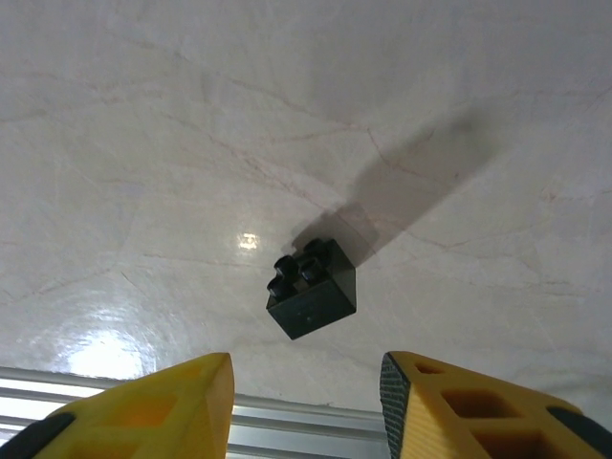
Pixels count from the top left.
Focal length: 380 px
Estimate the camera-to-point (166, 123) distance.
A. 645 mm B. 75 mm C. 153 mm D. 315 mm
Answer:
C
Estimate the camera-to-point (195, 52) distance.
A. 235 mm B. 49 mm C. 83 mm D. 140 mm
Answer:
D
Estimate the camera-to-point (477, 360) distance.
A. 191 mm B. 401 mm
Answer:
A
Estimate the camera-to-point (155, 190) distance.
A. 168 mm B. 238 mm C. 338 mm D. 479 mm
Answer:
A
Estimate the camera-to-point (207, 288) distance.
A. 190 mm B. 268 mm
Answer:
A
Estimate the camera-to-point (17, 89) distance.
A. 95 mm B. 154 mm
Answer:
B
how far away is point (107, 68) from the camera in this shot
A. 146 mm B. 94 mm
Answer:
A
